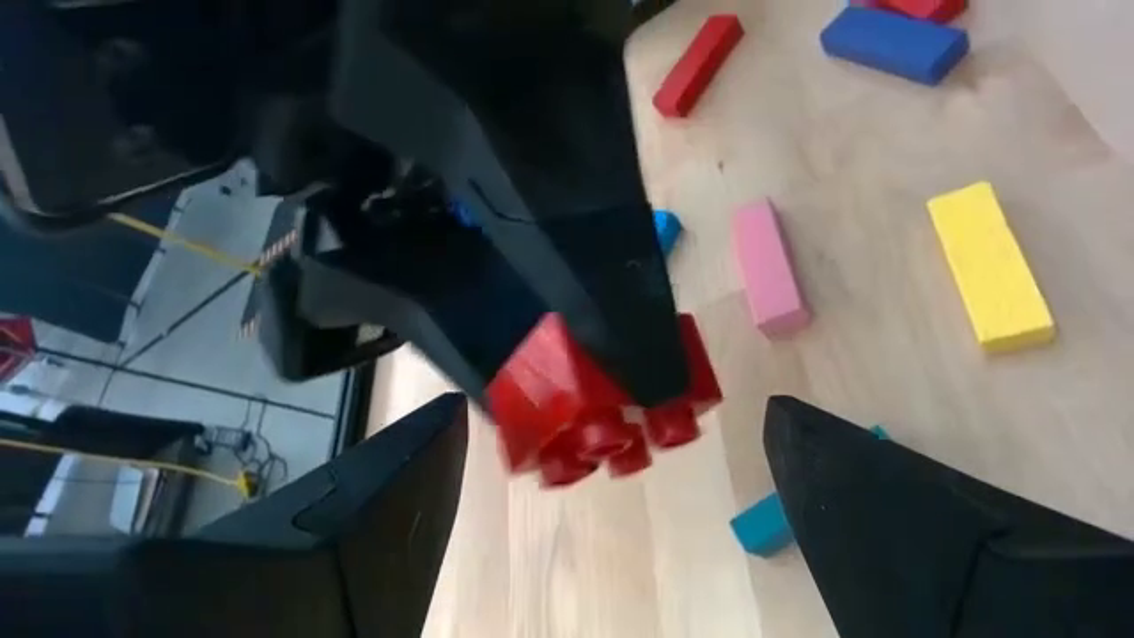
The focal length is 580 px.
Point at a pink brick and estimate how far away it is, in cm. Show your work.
Location: (782, 316)
Endpoints: (743, 278), (789, 262)
Span in the image = sqrt((789 - 743)^2 + (278 - 262)^2) = 49 px
Physical span: about 2.3 cm
Depth = focal length * physical span / span in the image = 580 * 2.3 / 49 = 27.2 cm
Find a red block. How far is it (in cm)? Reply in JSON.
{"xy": [722, 32], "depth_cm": 38.8}
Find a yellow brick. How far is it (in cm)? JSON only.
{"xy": [1001, 295], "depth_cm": 22.2}
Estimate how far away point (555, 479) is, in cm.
10.0
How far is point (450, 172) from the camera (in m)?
0.095
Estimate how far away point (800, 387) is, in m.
0.269
